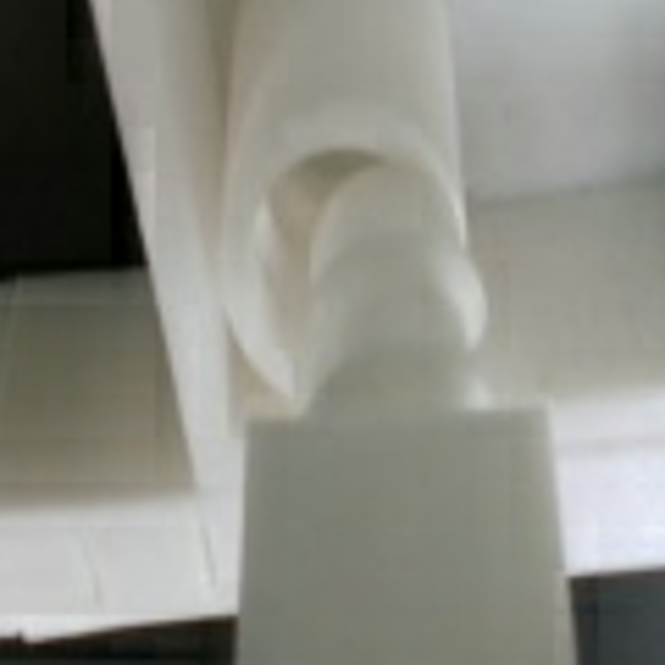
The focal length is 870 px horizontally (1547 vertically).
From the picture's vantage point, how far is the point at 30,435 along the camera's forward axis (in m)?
0.146

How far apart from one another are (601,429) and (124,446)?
2.99 inches

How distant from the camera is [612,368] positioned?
5.20 inches

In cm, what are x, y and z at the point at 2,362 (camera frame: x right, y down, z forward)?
(-5.7, 0.3, 15.3)

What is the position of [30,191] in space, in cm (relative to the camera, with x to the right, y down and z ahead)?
(-5.2, -1.4, 15.2)

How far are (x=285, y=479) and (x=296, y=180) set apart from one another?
46mm

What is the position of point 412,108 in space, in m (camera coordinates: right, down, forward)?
(0.010, -0.015, 0.109)

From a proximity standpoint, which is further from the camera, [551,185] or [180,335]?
[551,185]

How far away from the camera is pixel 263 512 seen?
0.262 feet

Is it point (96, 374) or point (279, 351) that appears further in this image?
point (96, 374)

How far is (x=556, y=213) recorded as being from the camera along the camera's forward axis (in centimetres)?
14.5

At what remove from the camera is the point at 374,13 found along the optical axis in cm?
11.5

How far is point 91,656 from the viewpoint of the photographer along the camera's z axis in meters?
0.220

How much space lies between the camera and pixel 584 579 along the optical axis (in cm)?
20.6

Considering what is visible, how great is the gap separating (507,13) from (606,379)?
0.113ft

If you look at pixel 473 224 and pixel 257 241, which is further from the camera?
pixel 473 224

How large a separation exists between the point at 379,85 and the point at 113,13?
3.2 centimetres

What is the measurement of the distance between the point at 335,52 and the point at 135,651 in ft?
0.443

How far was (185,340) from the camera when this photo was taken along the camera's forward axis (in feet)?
0.415

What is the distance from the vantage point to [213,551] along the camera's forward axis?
14.6cm

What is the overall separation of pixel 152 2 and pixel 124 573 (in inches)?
2.44
